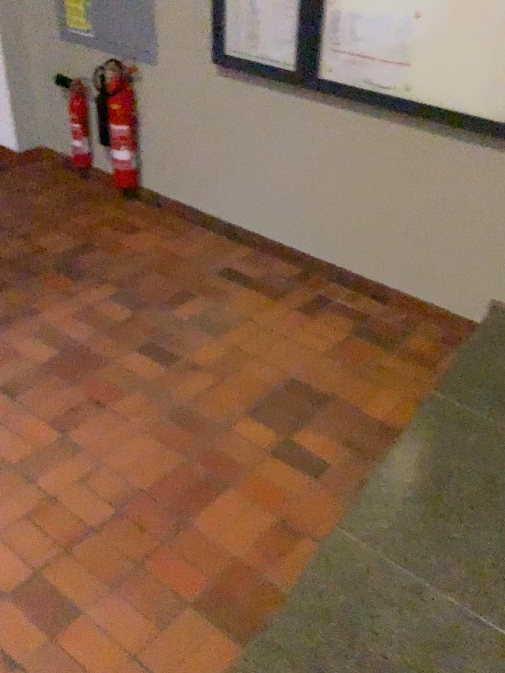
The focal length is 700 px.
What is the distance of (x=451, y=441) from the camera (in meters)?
2.25

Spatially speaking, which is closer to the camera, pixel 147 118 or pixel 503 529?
pixel 503 529

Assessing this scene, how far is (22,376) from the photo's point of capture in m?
2.72

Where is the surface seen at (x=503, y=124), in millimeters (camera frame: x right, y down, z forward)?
(926, -781, 2585)

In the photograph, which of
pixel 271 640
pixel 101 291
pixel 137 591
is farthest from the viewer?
pixel 101 291

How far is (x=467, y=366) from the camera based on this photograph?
8.51 ft

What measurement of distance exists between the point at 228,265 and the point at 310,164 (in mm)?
628

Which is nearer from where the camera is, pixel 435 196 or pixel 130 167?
pixel 435 196

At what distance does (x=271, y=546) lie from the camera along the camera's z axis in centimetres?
207

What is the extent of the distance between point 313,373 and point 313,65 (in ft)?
4.36

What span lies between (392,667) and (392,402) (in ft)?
3.85

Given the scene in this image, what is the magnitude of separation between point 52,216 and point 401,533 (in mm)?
2774

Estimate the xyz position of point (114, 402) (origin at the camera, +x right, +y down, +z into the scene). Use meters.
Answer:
(-0.51, 0.25, 2.60)

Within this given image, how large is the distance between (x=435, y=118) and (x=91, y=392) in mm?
1707

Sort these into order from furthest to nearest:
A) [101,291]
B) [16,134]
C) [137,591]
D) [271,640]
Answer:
[16,134] → [101,291] → [137,591] → [271,640]

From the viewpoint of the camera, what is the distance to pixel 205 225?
3.82 m

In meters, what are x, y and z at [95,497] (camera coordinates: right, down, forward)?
(-0.50, 0.51, 2.21)

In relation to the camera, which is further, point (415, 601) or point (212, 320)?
point (212, 320)

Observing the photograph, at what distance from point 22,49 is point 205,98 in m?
1.40

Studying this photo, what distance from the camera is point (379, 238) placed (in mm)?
3184

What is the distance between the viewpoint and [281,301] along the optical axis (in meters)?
3.21

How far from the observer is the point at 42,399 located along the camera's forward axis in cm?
261

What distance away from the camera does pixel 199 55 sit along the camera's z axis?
11.3ft
